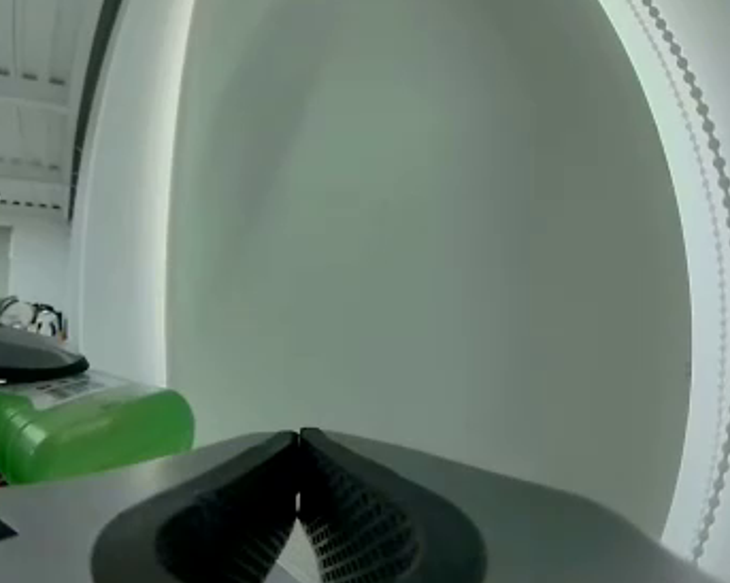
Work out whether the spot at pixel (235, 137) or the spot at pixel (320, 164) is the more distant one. The spot at pixel (235, 137)
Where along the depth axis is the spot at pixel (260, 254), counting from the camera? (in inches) Around 13.7 inches
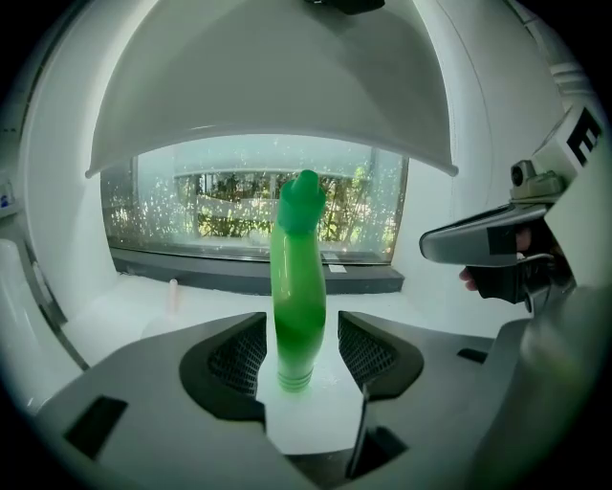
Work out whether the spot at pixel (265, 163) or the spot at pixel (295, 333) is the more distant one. The spot at pixel (265, 163)
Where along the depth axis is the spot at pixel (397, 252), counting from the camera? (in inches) Around 14.8 inches
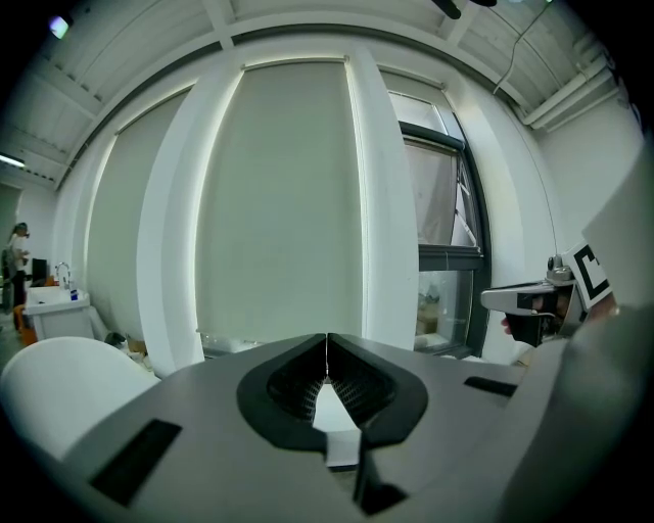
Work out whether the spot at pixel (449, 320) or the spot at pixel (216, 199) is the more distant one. The spot at pixel (449, 320)
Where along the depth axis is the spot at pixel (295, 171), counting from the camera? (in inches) Around 25.2 inches
